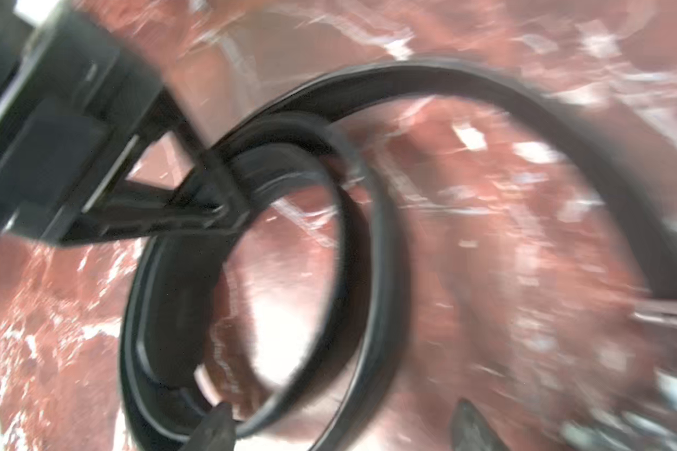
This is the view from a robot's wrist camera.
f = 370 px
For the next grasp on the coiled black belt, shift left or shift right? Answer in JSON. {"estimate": "left"}
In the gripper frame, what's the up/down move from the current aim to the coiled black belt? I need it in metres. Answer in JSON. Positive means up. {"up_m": 0.036}
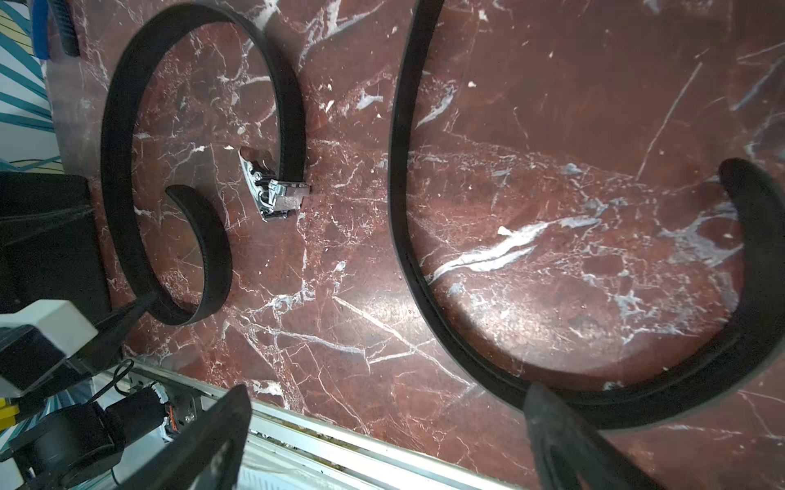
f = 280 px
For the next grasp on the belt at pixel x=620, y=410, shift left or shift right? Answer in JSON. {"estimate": "right"}
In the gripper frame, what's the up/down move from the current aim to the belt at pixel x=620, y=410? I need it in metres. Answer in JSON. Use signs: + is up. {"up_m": -0.083}
